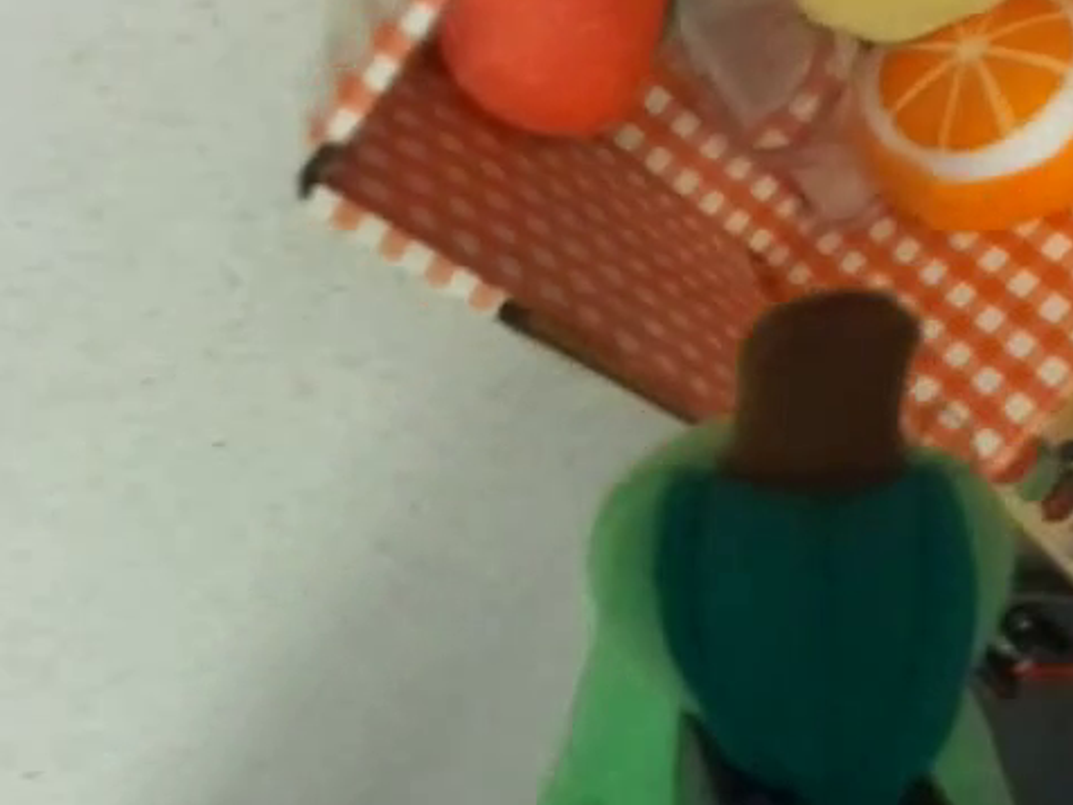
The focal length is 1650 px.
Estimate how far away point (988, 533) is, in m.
0.156
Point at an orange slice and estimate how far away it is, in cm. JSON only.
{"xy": [1001, 107], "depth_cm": 34.9}
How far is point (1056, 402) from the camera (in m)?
0.368
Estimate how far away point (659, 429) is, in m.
0.462
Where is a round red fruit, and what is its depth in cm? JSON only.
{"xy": [557, 1], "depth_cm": 32.7}
